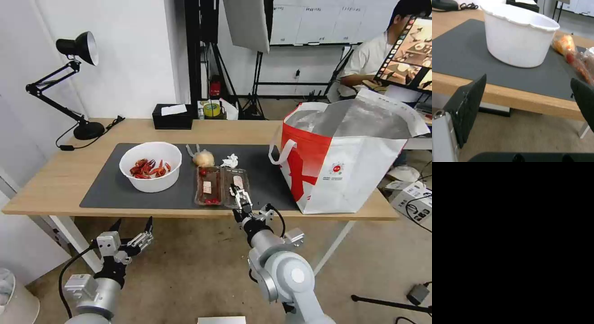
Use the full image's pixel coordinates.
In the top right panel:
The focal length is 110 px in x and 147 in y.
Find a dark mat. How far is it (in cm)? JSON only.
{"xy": [456, 56], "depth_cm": 28.6}
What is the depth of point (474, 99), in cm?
9.8
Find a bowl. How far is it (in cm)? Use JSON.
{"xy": [519, 38], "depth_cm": 26.0}
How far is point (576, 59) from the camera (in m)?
0.358
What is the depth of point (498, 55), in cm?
29.7
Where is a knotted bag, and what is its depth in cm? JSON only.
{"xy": [565, 43], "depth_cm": 42.8}
